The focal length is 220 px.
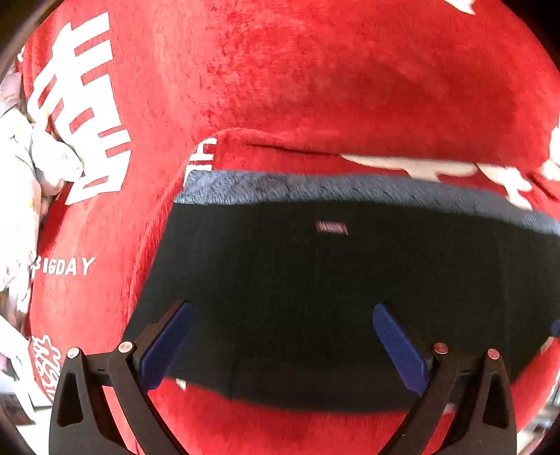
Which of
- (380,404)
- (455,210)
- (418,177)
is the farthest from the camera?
(418,177)

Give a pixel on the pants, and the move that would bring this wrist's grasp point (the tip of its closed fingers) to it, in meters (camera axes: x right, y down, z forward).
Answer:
[331,290], offset (0.034, 0.000, 0.006)

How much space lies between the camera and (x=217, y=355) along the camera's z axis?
13.1cm

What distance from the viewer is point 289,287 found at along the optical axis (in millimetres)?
141

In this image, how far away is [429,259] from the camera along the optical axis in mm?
134

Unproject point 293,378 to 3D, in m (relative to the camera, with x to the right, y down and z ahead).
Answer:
(0.009, 0.092, 0.121)

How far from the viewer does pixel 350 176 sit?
15.6cm

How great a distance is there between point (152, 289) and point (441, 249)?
23.9 centimetres

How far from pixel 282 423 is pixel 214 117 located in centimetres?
32.6

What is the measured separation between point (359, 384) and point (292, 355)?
0.170ft

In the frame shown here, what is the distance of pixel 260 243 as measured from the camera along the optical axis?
155 mm

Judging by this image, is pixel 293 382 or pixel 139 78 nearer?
pixel 293 382

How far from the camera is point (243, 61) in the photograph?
16.1 cm

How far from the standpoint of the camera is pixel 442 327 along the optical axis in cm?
11.4

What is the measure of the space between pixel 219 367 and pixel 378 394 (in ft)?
0.37

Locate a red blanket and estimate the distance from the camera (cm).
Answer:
(280,76), 17.2 cm

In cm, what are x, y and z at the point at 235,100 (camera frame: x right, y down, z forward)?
(-5.1, -15.5, 20.3)

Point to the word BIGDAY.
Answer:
(65, 268)

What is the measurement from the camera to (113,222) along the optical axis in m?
0.23

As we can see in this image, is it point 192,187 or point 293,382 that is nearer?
point 293,382
